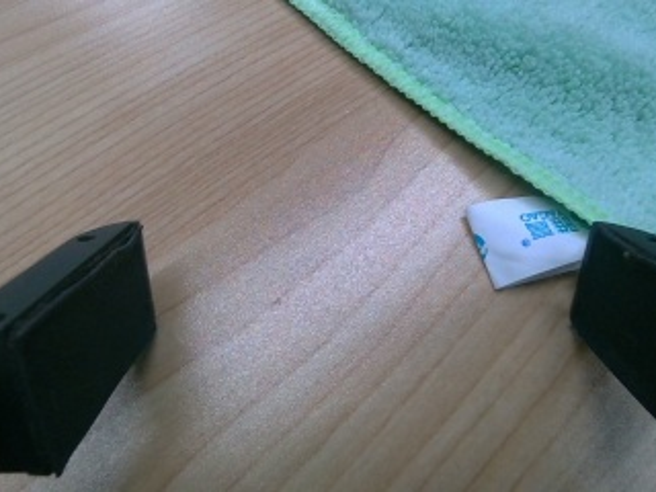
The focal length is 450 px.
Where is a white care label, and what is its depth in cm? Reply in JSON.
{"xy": [521, 238], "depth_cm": 10.3}
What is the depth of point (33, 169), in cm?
11.1
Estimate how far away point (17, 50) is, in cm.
12.7
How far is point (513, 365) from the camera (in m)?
0.09
